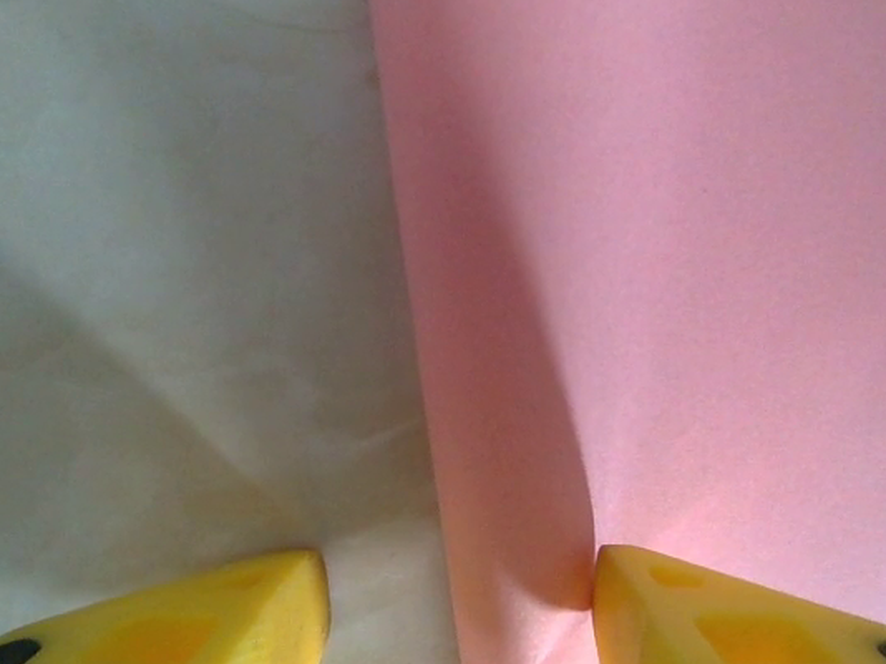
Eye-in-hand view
the folded pink sheet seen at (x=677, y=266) horizontal side vs hand:
right
remaining fingertip advance to the folded pink sheet (inches):
0.8
Cam-frame gripper up/down to face the folded pink sheet:
up
